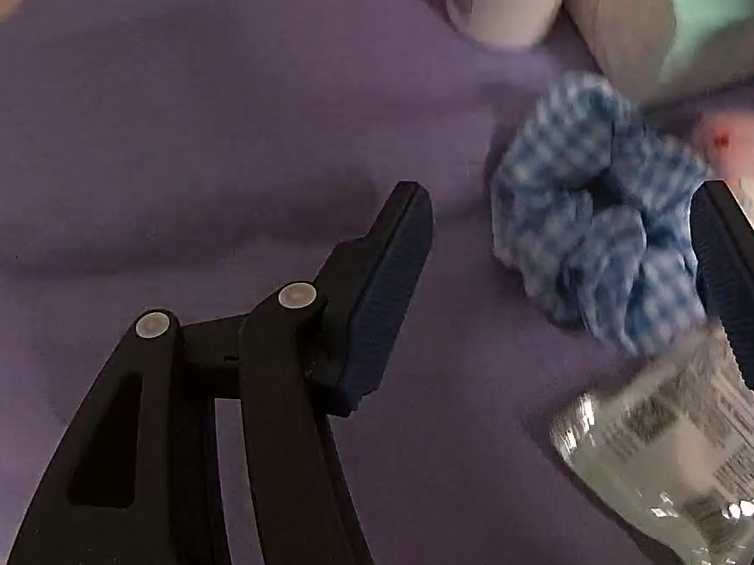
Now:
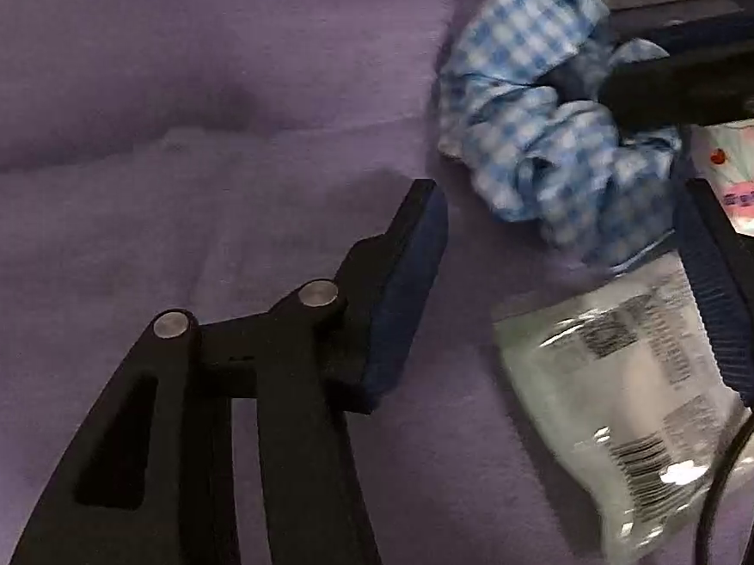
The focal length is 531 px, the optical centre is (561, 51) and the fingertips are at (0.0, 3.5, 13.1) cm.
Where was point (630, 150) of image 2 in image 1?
[656, 252]
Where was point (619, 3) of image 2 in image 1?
[651, 104]
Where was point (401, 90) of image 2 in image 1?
[455, 201]
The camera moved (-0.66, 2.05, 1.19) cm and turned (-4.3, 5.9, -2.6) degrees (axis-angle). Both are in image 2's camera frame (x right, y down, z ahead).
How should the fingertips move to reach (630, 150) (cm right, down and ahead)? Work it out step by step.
Same point in image 1: (656, 252)
Lens distortion: too large to triangulate
Depth ≈ 12.1 cm
Right of the camera = (x − centre x) × depth / focal length = (630 − 561) × 12.1 / 531 = 1.6 cm
Down from the camera = (y − centre y) × depth / focal length = (150 − 51) × 12.1 / 531 = 2.3 cm
Offset = (right, down, depth) − fingertips = (1.6, 2.3, 12.1) − (0.0, 3.5, 13.1) = (1.6, -1.2, -1.0) cm
Is that point where the fingertips would close? maybe
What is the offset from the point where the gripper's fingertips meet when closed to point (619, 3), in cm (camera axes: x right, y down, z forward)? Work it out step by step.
Same point in image 1: (651, 104)
Lens distortion: small
Without the rotation = (651, 104) rotated by (4.3, -5.9, 2.6) degrees = (594, 66)
Shift in y = 66 − 3 = 63 px
Pixels from centre = 66 − 51 = 15 px
Depth = (focal length × move down − pixels from centre × move ahead) / shift = (531 × 2.05 − 15 × 1.19) / 63 = (1088.55 − 17.85) / 63 = 1070.7 / 63 = 17.0 cm
Right of the camera = (x − centre x) × depth / focal length = (619 − 561) × 17.0 / 531 = 1.9 cm
Down from the camera = (y − centre y) × depth / focal length = (3 − 51) × 17.0 / 531 = -1.5 cm
Offset = (right, down, depth) − fingertips = (1.9, -1.5, 17.0) − (0.0, 3.5, 13.1) = (1.9, -5.0, 3.9) cm
Is that point where the fingertips would close? no
